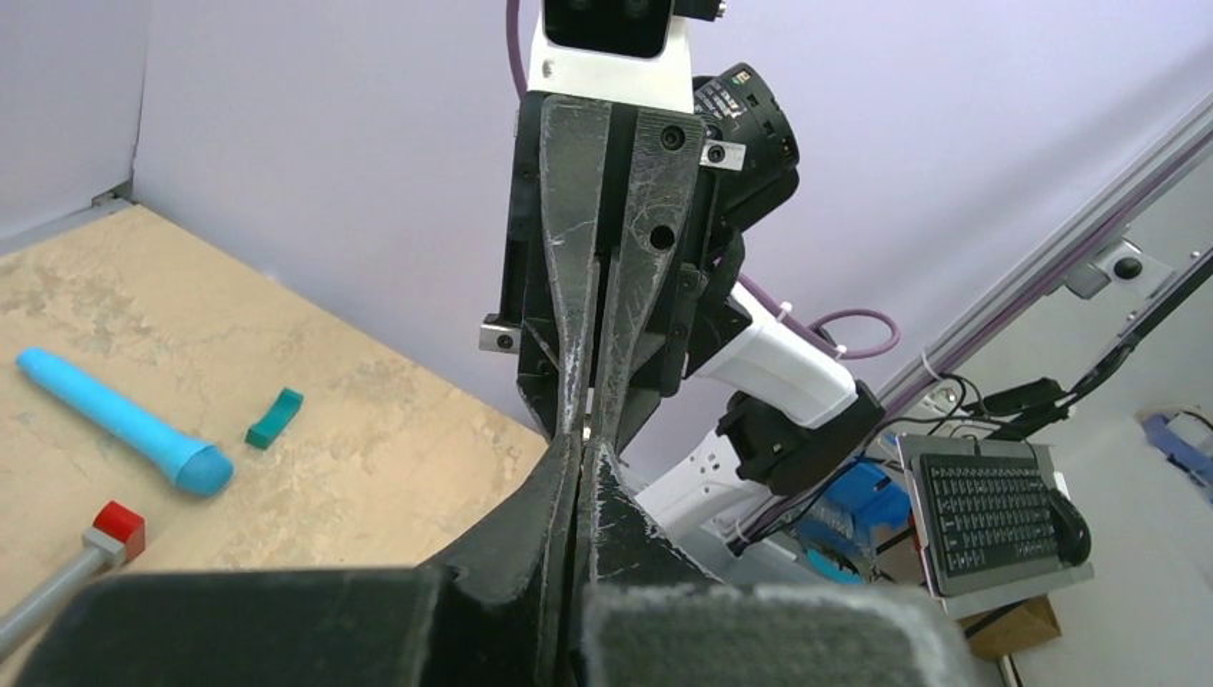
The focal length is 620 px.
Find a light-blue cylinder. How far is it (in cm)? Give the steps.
Position in the image: (195, 465)
Edges: (17, 364), (225, 483)
Span in pixels = √((225 − 17)² + (483 − 364)²) = 240 px
Physical span ≈ 24.0 cm
Depth = focal length × physical span ÷ span in pixels = 620 × 24.0 ÷ 240 = 62.0 cm
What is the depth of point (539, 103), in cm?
19.8
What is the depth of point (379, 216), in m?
0.83
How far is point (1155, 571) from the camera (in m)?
2.20
